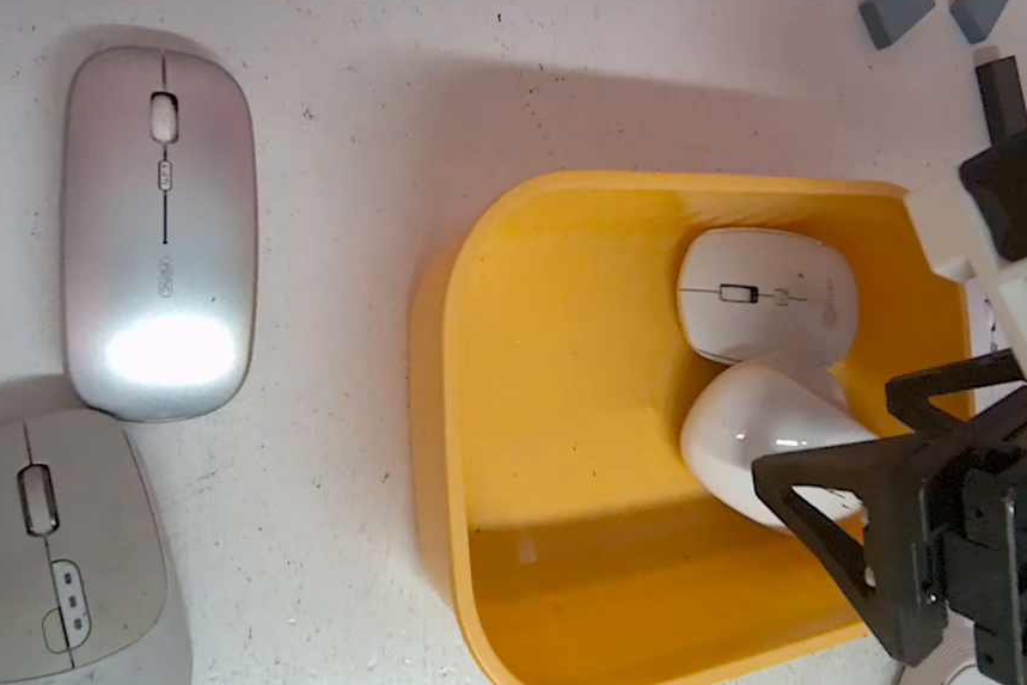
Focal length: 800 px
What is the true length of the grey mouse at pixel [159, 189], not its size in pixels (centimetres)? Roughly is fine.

11 centimetres

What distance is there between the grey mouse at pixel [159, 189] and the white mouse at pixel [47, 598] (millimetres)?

113 millimetres

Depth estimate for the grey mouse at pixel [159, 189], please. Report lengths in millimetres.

245 millimetres

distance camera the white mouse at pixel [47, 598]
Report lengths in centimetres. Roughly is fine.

22 centimetres

